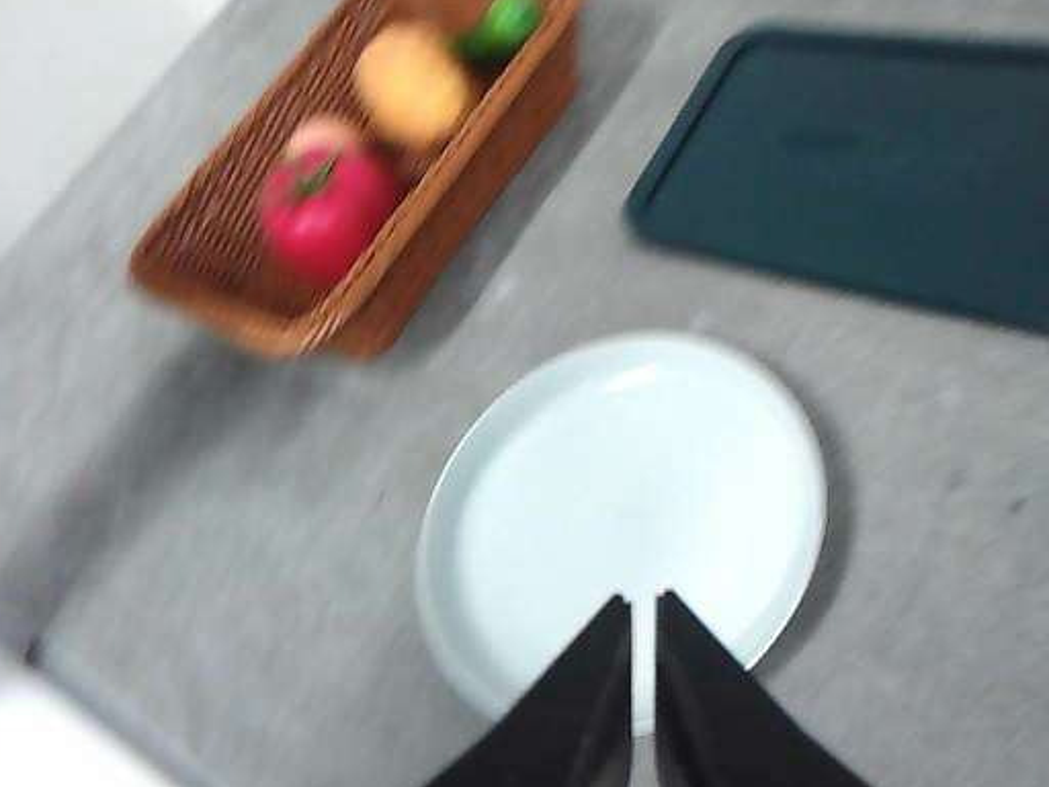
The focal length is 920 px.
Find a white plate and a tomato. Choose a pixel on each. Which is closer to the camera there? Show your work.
White plate: pixel (648, 464), depth ≈ 42.1 cm
Tomato: pixel (324, 203), depth ≈ 51.5 cm
Compare the depths: 42.1 < 51.5
Closer: white plate
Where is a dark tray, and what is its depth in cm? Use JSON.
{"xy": [988, 179], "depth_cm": 42.9}
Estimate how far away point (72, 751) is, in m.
0.462
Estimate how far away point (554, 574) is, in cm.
41.0
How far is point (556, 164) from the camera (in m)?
0.555
